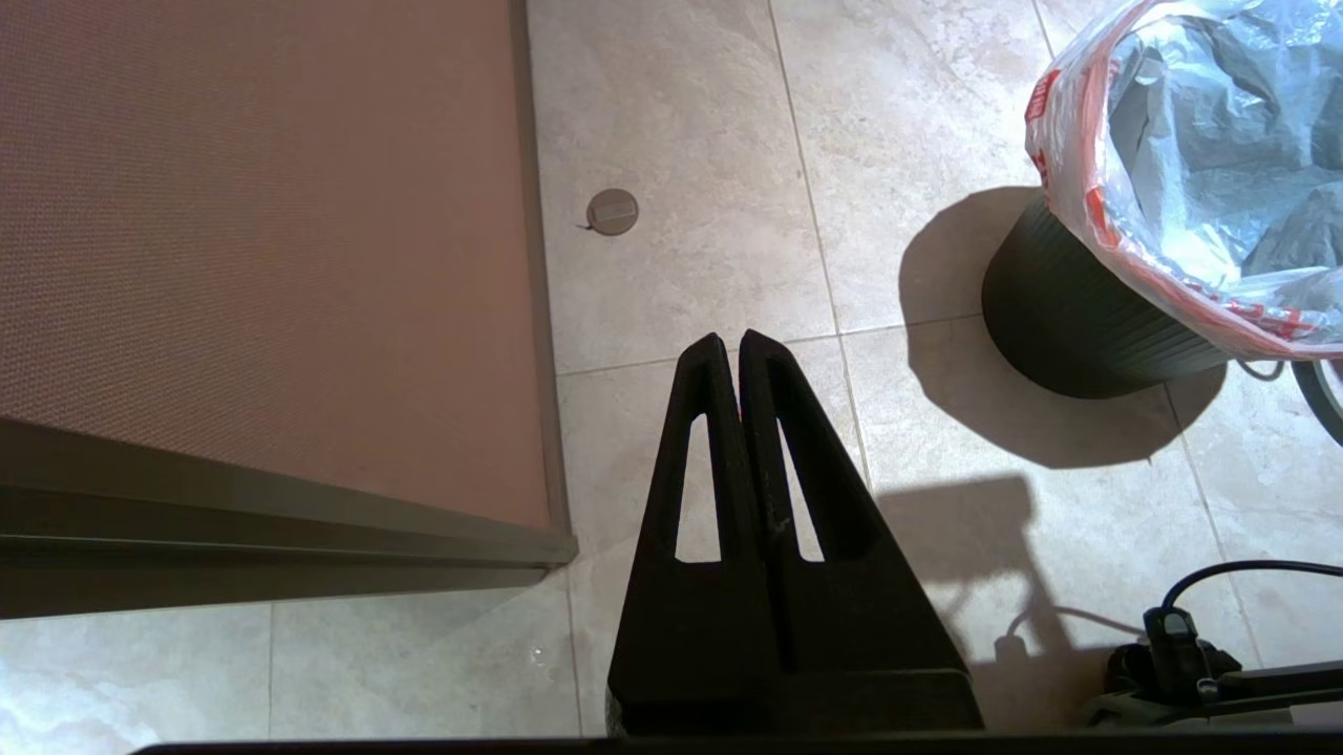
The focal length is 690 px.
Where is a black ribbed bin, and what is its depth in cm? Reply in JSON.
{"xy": [1070, 325], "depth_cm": 59.1}
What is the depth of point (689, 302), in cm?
74.3
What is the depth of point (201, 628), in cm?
66.8
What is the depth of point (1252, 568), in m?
0.619
